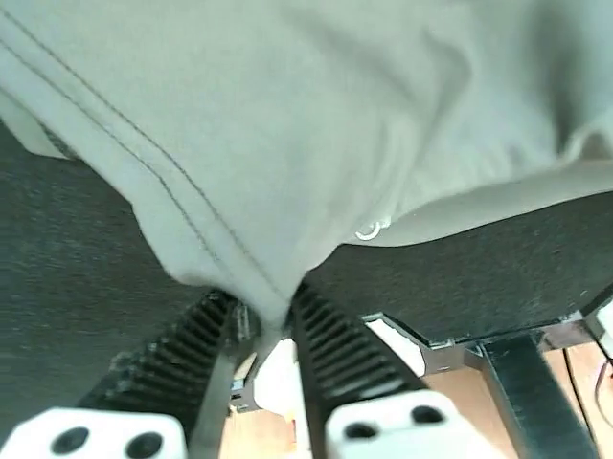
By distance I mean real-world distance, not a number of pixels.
Measured point to point, the point at 188,348 and the point at 124,321 are 14.0 centimetres apart.
The real-world distance between the point at 462,427 and the point at 344,403 is approximately 2.3 centimetres.
The depth offset of the point at 124,321 relative to the point at 34,434 is 15.2 centimetres.
In camera coordinates, the point at 344,403 has a depth of 9.3 centimetres.
Depth comparison of the point at 77,223 and the point at 188,348: the farther is the point at 77,223.
